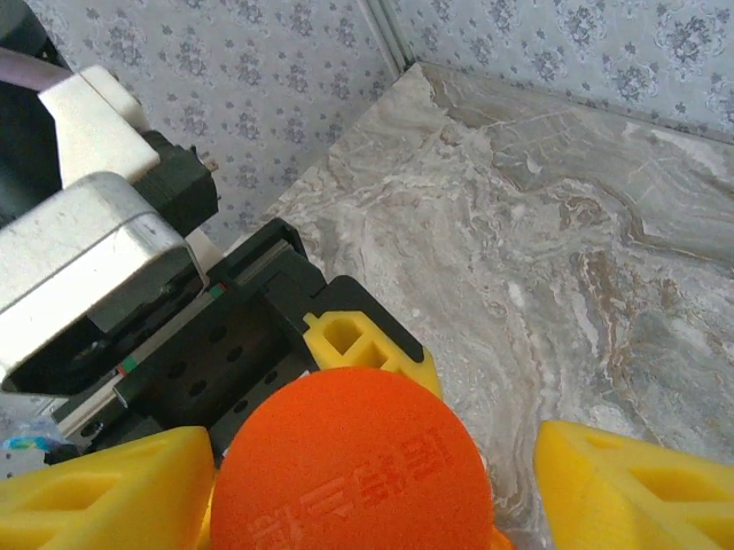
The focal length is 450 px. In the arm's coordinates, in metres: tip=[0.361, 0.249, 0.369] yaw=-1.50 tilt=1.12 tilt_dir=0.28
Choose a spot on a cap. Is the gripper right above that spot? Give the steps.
Cap: pixel (350, 470)
Where the gripper would land: (373, 444)
Error right in the picture: about 0.001 m
Error up in the picture: about -0.007 m
Picture right, in the arm's axes = (cos(yaw), sin(yaw)) = (cos(-1.50), sin(-1.50)) = (0.071, -0.997)
Picture up, in the arm's axes = (-sin(yaw), cos(yaw)) = (0.997, 0.071)
Move = error right * picture right + error up * picture up = 0.001 * (0.071, -0.997) + (-0.007) * (0.997, 0.071) = (-0.007, -0.001) m
New position = tip + move = (0.361, 0.249) + (-0.007, -0.001) = (0.354, 0.248) m
Distance to move = sqrt((-0.007)^2 + (-0.001)^2) = 0.007 m
Lined up (within 0.02 m)? 0.007 < 0.02, so yes
